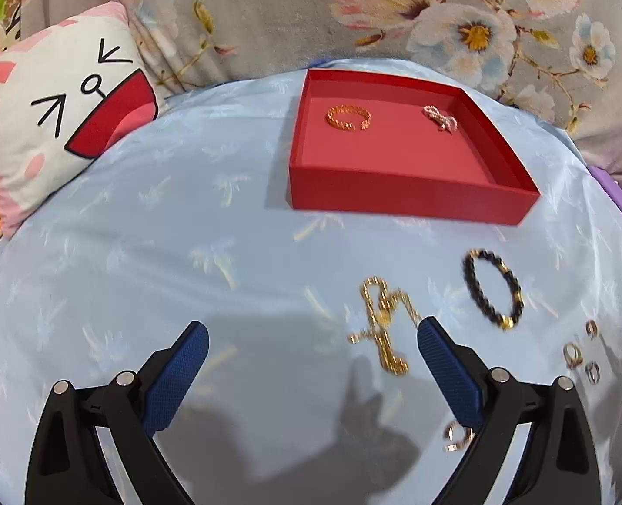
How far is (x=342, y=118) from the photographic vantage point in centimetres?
32.0

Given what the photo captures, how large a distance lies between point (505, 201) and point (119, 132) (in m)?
0.51

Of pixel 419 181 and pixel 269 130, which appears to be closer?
pixel 419 181

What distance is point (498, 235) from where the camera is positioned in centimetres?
21.4

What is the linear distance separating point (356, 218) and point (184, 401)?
0.19 m

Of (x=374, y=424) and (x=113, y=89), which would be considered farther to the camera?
(x=113, y=89)

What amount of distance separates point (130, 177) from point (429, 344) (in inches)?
13.63

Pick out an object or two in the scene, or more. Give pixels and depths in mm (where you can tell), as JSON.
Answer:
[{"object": "black bead bracelet", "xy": [491, 290]}, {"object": "small pearl bracelet", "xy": [440, 118]}, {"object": "cat-face pillow", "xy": [58, 105]}, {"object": "gold bangle", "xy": [349, 118]}, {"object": "gold chain", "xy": [382, 322]}, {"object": "red tray", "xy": [402, 203], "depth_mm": 213}]

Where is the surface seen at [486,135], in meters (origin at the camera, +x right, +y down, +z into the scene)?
(0.229, -0.150, 0.269)

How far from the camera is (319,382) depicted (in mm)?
138

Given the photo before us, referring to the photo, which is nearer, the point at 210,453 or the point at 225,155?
the point at 210,453

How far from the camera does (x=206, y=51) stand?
362 millimetres

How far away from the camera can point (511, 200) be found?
195 millimetres

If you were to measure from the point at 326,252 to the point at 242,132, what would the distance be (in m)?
0.22

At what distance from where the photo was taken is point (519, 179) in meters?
0.21

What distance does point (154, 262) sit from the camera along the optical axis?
0.19 meters

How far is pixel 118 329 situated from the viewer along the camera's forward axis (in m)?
0.15

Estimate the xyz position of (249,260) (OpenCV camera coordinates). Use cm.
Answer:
(-4.5, 0.6, 19.3)
